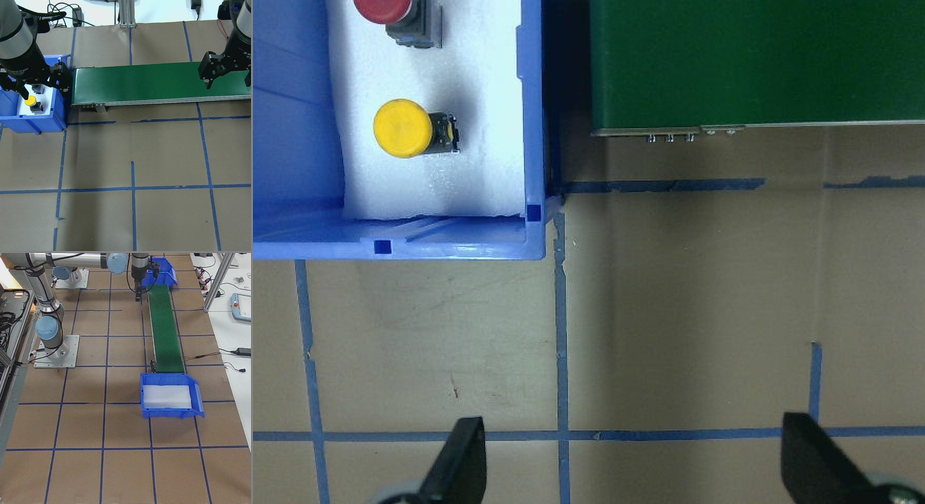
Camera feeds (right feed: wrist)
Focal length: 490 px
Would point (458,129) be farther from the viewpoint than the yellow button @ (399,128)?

Yes

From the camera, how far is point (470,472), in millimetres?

That's 130 millimetres.

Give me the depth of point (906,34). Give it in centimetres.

34.5 centimetres from the camera.

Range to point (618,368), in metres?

The depth is 0.460 metres.

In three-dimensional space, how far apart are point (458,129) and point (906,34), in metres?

It comes to 0.343 metres.

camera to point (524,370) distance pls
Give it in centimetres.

That's 46.1 centimetres.

